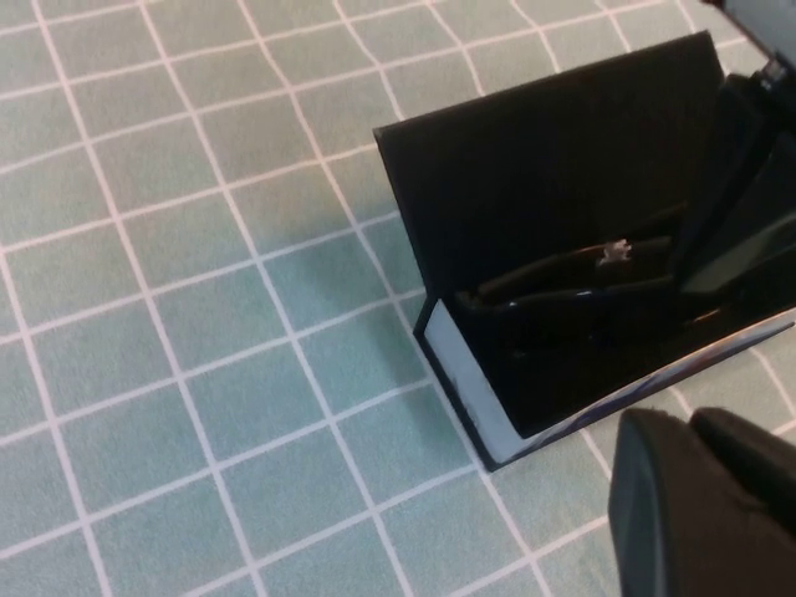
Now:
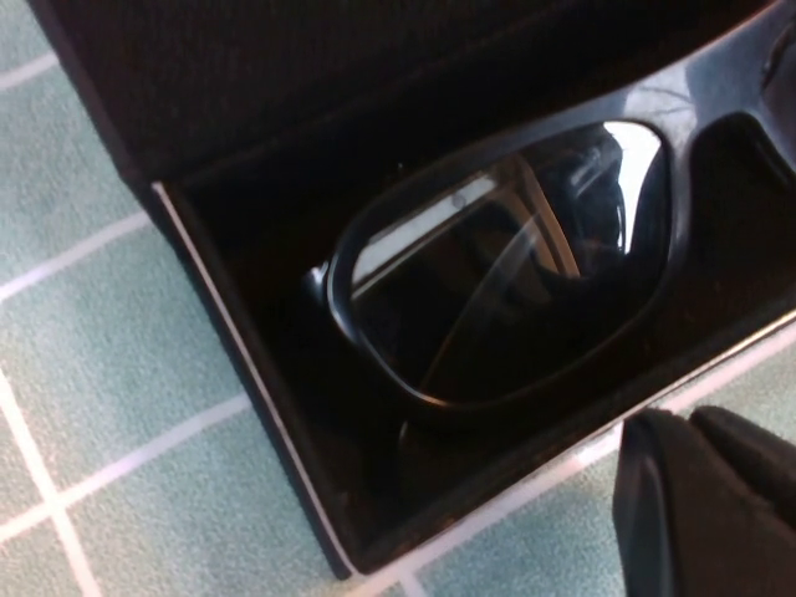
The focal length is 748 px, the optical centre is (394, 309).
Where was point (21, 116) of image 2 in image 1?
[320, 248]
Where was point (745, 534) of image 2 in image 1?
on the gripper
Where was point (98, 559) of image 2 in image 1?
[354, 444]
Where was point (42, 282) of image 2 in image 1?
[329, 322]
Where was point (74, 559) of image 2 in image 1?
[342, 442]
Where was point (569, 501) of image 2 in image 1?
[564, 441]
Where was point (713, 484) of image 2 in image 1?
on the gripper
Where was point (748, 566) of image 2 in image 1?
on the gripper
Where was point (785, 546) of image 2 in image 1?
on the gripper
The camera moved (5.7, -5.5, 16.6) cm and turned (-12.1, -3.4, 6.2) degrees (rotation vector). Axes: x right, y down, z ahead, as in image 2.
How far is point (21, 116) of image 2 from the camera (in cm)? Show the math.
In image 1: (320, 248)
Lens distortion: small
Corrected for the turn = (320, 248) rotated by (12.1, 3.4, -6.2) degrees = (348, 91)
Shift in x = 348 − 21 = 327 px
Pixels from centre = 348 − 394 = -46 px
Depth = (focal length × move right − pixels from centre × move ahead) / shift = (748 × 5.7 − (-46) × 16.6) / 327 = (4263.6 − (-763.6)) / 327 = 5027.2 / 327 = 15.4 cm
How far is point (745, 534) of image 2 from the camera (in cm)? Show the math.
In image 1: it moves with the camera, so can't triangulate
Estimated depth ≈ 7.8 cm
